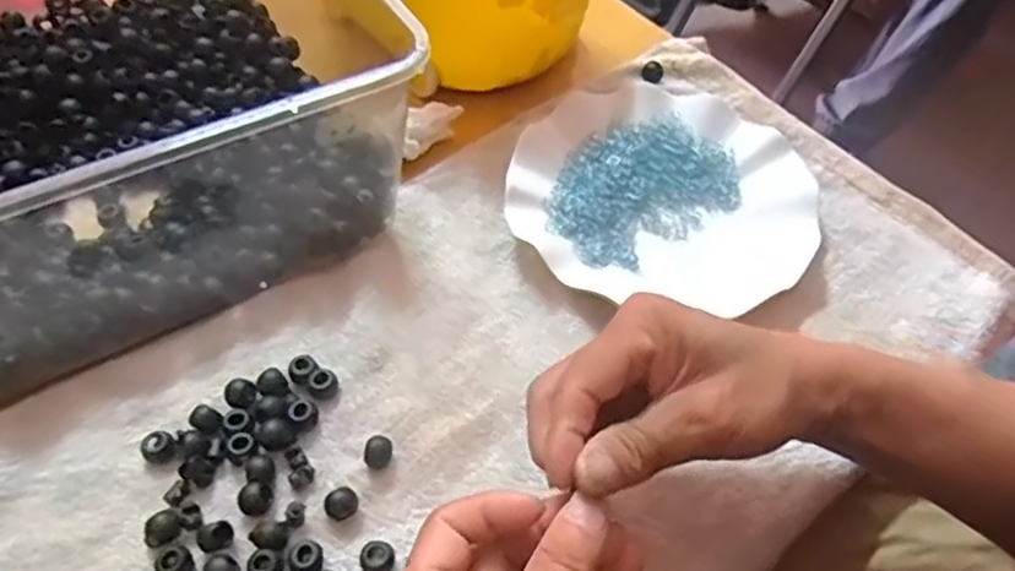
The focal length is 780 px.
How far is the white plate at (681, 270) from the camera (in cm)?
49.2
